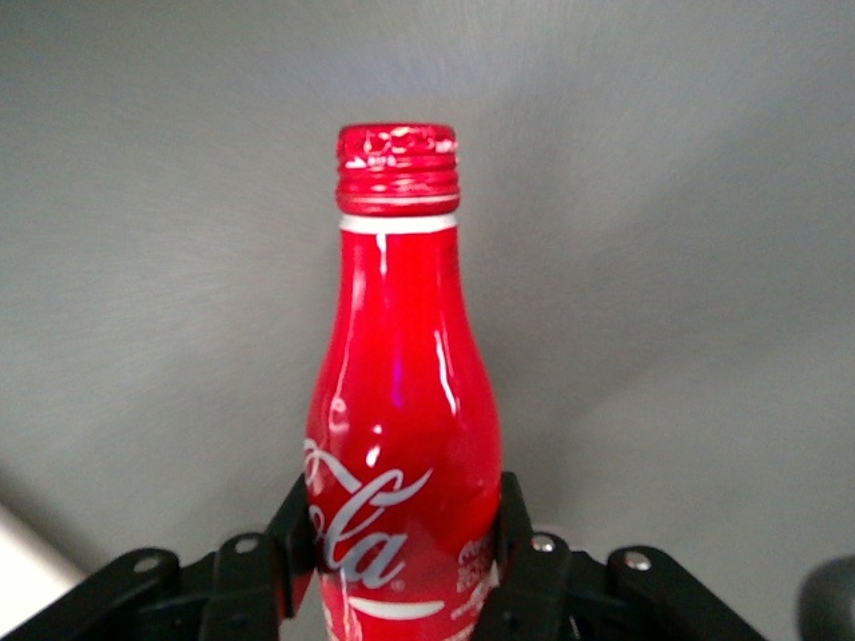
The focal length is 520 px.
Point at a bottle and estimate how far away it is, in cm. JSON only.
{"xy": [402, 448], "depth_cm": 11.0}
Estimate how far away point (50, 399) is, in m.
0.202
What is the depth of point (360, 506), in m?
0.114
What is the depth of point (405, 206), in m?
0.105
